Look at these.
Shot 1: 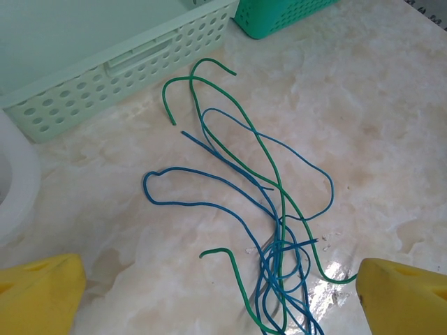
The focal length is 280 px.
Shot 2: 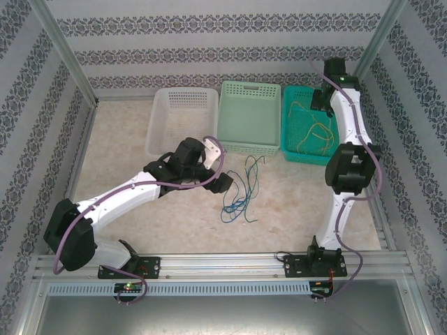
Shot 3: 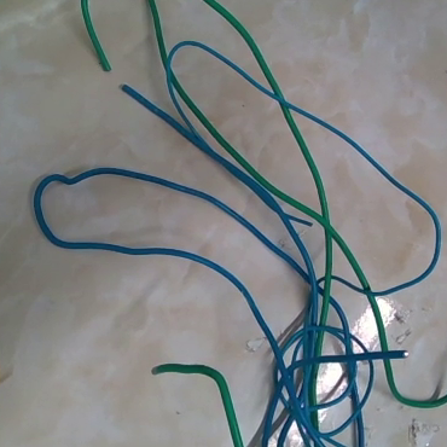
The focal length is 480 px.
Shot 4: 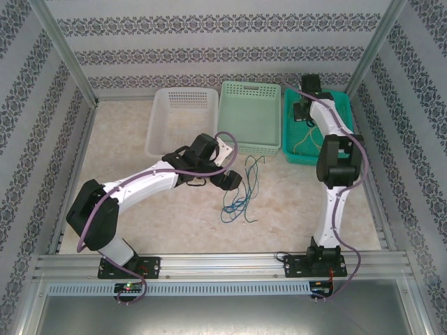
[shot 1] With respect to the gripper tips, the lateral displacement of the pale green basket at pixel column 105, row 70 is 9.9 cm to the left.
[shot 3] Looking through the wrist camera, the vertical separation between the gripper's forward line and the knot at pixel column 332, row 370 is 10.9 cm down.
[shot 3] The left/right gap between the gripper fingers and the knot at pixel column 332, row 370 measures 4.9 cm to the right.
